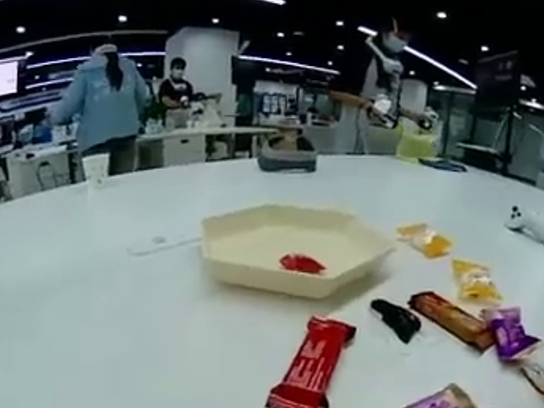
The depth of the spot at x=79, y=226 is 42 centimetres.
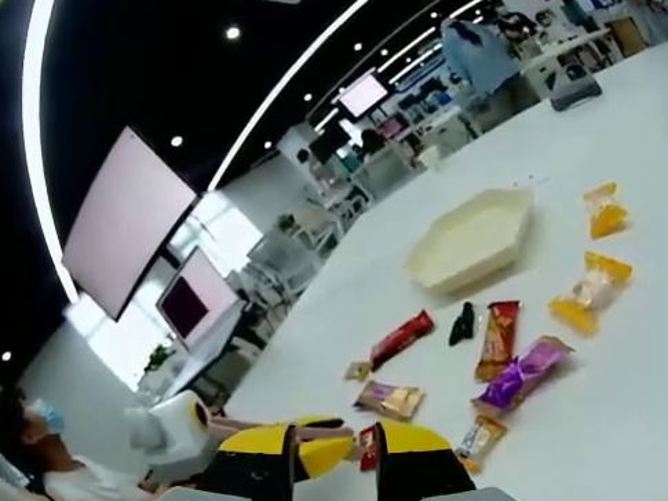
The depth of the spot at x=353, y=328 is 47 centimetres.
